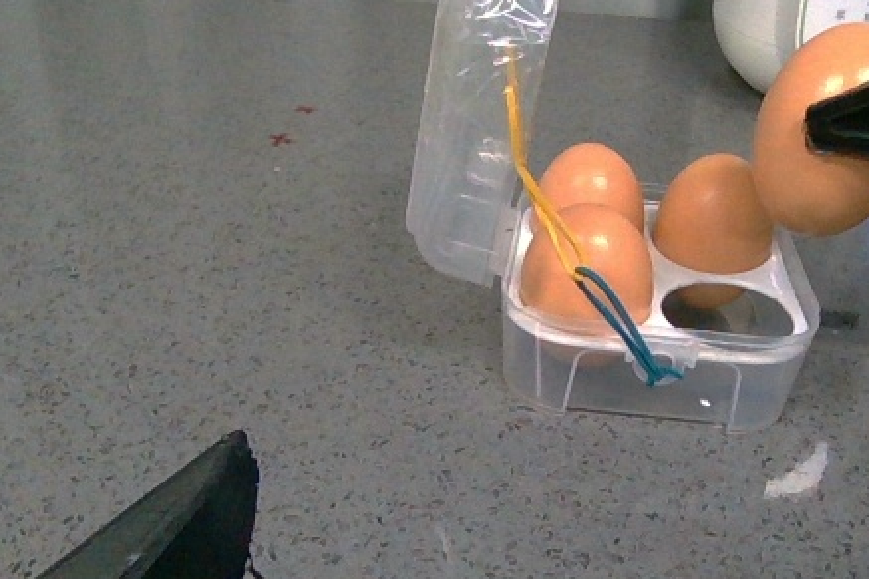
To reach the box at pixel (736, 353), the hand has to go right.
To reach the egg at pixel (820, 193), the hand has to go right.
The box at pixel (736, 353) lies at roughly 23.2 centimetres from the camera.
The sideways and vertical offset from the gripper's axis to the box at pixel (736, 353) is 5.8 centimetres right and 6.1 centimetres down.
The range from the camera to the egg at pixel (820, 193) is 20.3 centimetres.
